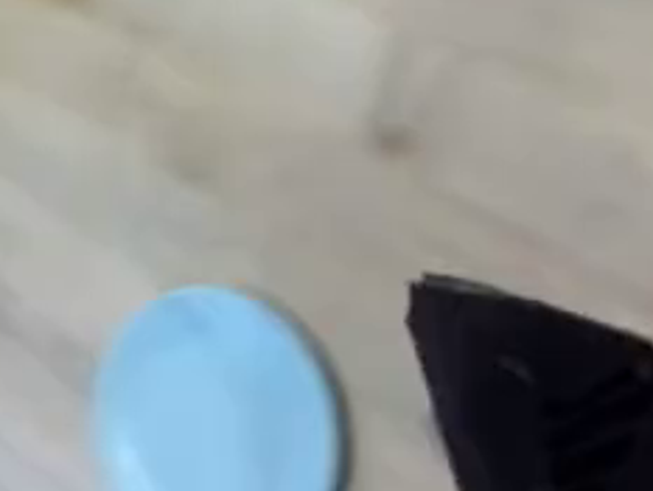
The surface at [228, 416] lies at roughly 40 centimetres from the camera.
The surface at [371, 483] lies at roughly 38 centimetres from the camera.
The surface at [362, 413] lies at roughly 39 centimetres from the camera.
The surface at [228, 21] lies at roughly 42 centimetres from the camera.
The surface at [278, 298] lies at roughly 40 centimetres from the camera.
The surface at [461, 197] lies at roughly 37 centimetres from the camera.
